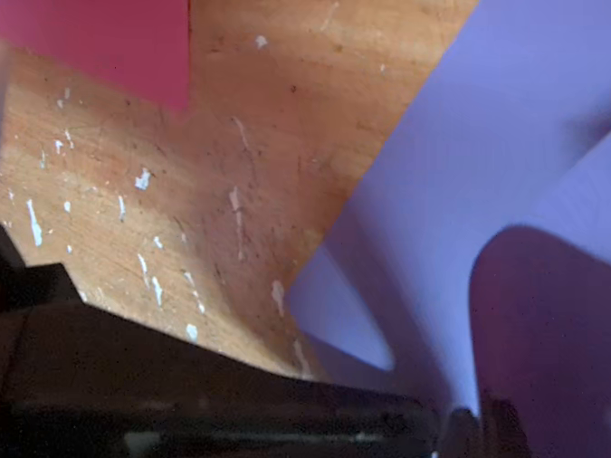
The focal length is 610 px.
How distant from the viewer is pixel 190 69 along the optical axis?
0.20 m

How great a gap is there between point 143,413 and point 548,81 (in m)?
0.10

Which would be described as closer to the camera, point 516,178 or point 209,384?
point 516,178

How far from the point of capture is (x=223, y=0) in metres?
0.18

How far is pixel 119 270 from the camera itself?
0.26m

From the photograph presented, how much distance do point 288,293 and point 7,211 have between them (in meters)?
0.20

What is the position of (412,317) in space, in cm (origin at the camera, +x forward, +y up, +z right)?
(14.6, -1.9, 2.5)

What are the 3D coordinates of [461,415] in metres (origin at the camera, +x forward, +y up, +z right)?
(0.093, -0.025, 0.023)

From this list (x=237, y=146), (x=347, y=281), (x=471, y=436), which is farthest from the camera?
(x=237, y=146)

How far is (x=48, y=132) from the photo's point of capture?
285 mm

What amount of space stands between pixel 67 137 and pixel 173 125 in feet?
0.26

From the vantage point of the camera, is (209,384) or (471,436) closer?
(471,436)

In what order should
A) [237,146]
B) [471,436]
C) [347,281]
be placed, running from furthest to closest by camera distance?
[237,146]
[347,281]
[471,436]

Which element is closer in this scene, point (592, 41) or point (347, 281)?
point (592, 41)

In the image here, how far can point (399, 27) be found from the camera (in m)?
0.13

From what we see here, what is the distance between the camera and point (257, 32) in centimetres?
16.7

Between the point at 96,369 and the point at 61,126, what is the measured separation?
0.16m

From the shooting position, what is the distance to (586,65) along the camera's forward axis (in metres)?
0.10

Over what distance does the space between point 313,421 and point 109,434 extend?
0.04 meters

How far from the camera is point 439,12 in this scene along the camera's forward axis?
120 millimetres

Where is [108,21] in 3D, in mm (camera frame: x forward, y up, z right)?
(226, 67, -65)

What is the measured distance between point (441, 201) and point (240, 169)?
7.4 centimetres

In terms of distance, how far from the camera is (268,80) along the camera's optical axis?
16.9 cm
